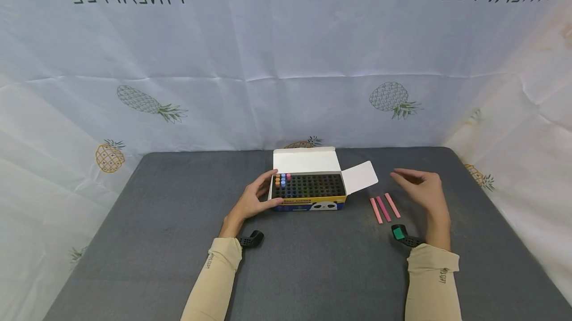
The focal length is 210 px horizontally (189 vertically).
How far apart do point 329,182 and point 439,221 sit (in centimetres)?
23.0

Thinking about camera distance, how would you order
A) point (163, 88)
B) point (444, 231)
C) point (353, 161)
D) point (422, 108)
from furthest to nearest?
point (353, 161)
point (422, 108)
point (163, 88)
point (444, 231)

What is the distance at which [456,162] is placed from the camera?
624 millimetres

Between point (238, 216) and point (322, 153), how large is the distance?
0.931 ft

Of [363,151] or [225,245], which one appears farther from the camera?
[363,151]

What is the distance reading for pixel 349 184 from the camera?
483mm

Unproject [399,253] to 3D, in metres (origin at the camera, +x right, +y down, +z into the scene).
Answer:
(0.248, 0.228, 0.451)

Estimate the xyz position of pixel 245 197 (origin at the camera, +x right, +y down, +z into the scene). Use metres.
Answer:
(-0.096, 0.098, 0.484)

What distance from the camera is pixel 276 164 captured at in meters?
0.55

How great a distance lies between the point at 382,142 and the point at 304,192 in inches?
13.44

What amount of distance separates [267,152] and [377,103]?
1.149 ft

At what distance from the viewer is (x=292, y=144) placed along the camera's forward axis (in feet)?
2.16

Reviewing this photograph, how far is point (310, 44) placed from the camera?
0.41 metres

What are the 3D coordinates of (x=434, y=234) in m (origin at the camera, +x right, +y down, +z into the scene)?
(0.278, 0.156, 0.386)

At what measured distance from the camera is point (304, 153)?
0.57m

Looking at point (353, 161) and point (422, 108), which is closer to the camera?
point (422, 108)

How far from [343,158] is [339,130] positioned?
113 mm

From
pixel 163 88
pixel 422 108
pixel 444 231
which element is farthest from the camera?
pixel 422 108

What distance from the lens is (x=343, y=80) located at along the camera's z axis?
0.48 m

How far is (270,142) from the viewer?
0.64 meters

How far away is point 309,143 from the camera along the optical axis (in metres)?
0.65

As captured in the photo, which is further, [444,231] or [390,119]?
[390,119]

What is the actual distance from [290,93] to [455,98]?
410mm
